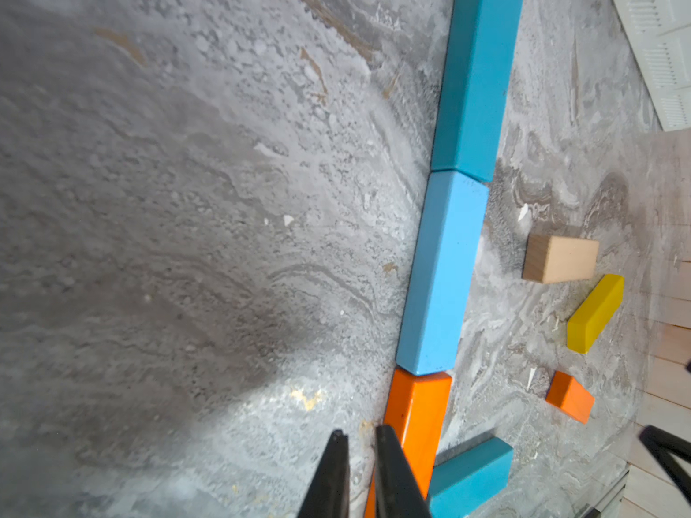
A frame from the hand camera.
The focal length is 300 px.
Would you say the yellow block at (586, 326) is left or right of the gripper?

Right, that's it.

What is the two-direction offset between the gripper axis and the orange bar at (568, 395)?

The sideways and vertical offset from the gripper's axis to the orange bar at (568, 395) is 7.2 in to the right and 4.8 in down.

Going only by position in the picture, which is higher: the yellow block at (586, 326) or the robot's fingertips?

In the picture, the yellow block at (586, 326) appears higher than the robot's fingertips.

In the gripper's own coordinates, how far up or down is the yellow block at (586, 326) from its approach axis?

The up/down move of the end effector in its own frame that lines it up with the yellow block at (586, 326) is 2.7 in down.

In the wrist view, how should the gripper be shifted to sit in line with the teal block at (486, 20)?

Approximately 2.0 in to the right and 4.7 in up.

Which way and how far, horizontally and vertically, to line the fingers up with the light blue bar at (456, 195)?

About 1.6 in to the right and 2.3 in up.

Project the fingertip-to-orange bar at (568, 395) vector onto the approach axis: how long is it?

4.9 in from the fingertips.

